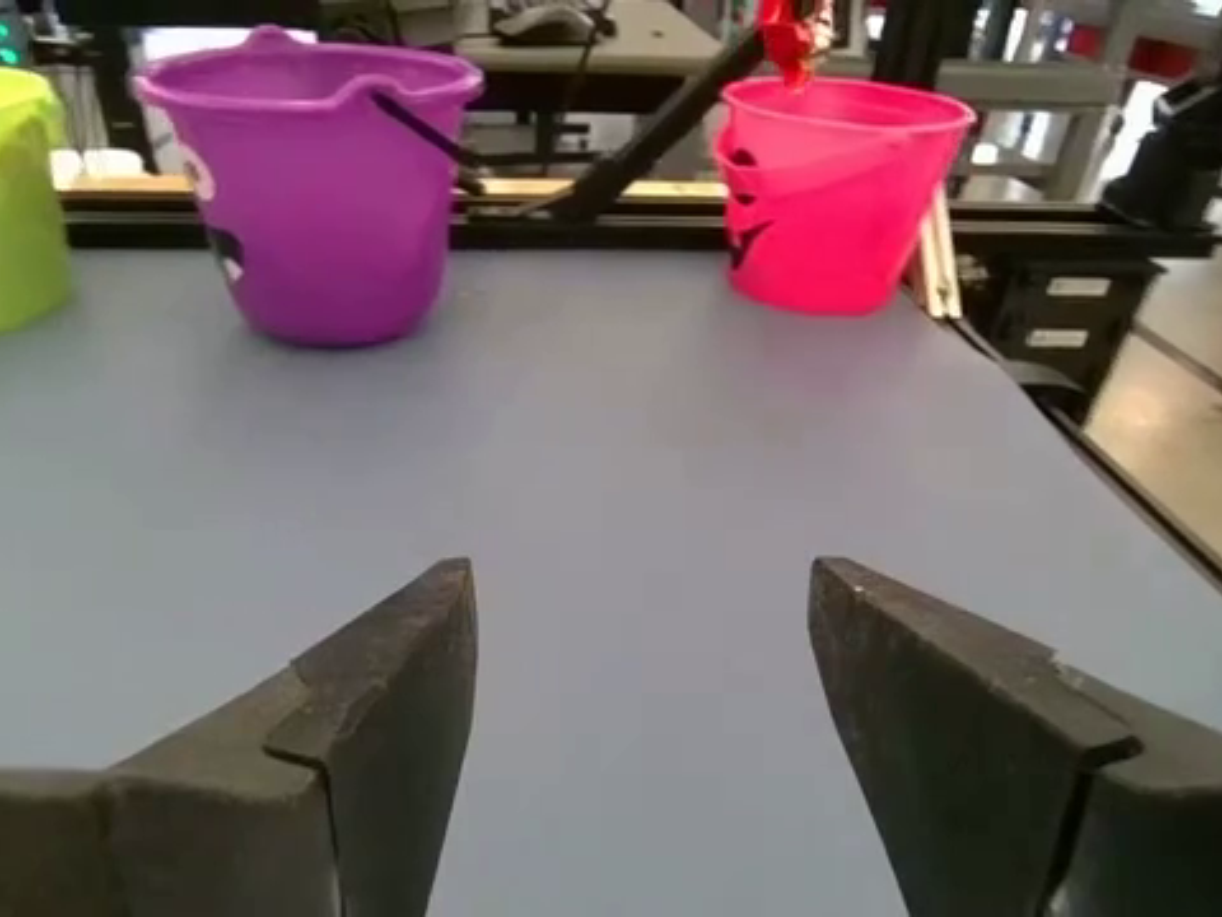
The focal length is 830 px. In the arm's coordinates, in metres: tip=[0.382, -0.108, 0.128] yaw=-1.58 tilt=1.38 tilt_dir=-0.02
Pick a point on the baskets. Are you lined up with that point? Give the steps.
Baskets: at (836, 215)
Spot straight below the gripper: below the image
Error right in the image: about 0.146 m
Error up in the image: about 0.396 m
Image right, in the arm's axes = (cos(yaw), sin(yaw)) = (cos(-1.58), sin(-1.58)) = (-0.009, -1.000)
Image up, in the arm's axes = (-sin(yaw), cos(yaw)) = (1.000, -0.009)
Move = error right * image right + error up * image up = 0.146 * (-0.009, -1.000) + 0.396 * (1.000, -0.009) = (0.395, -0.150) m
Target = tip + move = (0.382, -0.108) + (0.395, -0.150) = (0.777, -0.258) m
Distance to move = sqrt(0.395^2 + (-0.150)^2) = 0.423 m
Lined up (within 0.02 m)? 0.423 >= 0.02, so no
